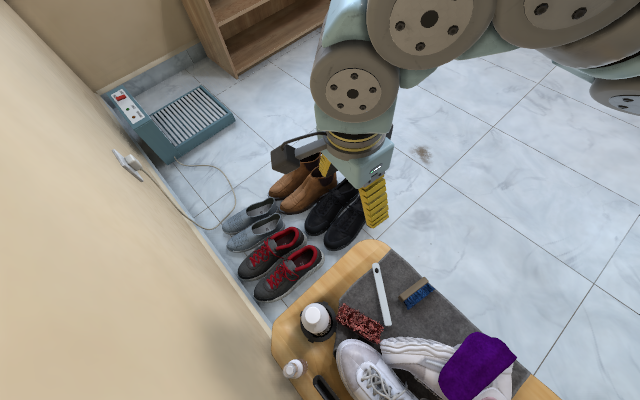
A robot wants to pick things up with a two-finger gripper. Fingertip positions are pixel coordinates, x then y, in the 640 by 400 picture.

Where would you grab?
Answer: [[294, 320], [333, 313]]

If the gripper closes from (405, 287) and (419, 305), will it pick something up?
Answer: Yes

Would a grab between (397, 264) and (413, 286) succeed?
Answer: No

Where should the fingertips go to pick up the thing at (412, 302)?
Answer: [[406, 284], [423, 304]]

